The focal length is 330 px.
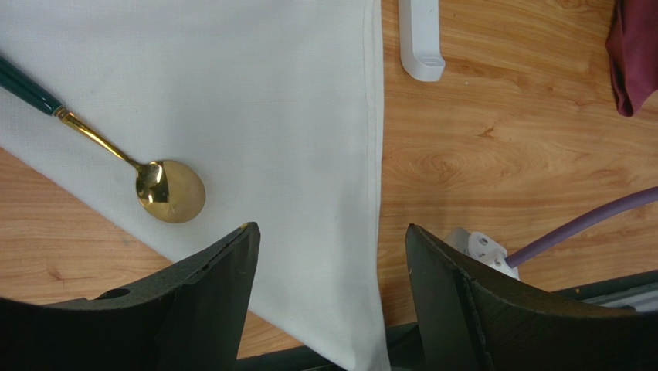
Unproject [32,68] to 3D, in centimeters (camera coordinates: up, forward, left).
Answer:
(7.1, 19.6, 18.0)

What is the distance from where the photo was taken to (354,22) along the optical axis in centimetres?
27.5

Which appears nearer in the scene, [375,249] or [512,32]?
[375,249]

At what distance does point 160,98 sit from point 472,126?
0.29 m

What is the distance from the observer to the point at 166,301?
68mm

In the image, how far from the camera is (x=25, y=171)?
0.20 metres

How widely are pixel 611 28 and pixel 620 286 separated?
38.9 centimetres

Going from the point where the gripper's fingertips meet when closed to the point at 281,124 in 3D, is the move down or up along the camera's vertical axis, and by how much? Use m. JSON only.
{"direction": "up", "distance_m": 0.069}

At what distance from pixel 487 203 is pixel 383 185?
142 mm

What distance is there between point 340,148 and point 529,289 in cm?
22.1

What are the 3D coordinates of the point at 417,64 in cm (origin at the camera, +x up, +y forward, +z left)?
(10.5, 28.1, -7.0)

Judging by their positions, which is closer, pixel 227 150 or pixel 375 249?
pixel 227 150

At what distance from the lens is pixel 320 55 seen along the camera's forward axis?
26.6 cm

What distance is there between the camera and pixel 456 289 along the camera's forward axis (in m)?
0.09

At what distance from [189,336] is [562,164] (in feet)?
1.56

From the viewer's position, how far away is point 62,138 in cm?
20.7

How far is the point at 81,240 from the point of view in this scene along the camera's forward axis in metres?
0.22

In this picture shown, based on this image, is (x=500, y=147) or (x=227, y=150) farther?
(x=500, y=147)

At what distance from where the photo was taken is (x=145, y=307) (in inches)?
2.38

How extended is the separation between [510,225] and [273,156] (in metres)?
0.30

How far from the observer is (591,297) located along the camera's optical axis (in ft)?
1.63

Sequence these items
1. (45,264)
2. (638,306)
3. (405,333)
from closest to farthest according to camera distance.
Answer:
1. (45,264)
2. (405,333)
3. (638,306)

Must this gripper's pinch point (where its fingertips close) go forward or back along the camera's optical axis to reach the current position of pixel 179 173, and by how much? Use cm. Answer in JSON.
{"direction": "forward", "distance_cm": 7.6}

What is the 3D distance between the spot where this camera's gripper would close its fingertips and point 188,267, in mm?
69

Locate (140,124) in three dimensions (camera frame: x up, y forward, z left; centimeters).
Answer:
(4.3, 22.3, 13.1)

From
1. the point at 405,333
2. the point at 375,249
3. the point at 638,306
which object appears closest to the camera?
the point at 375,249

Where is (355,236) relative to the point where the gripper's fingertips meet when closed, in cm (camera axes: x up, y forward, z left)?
(-2.5, 15.9, -2.1)
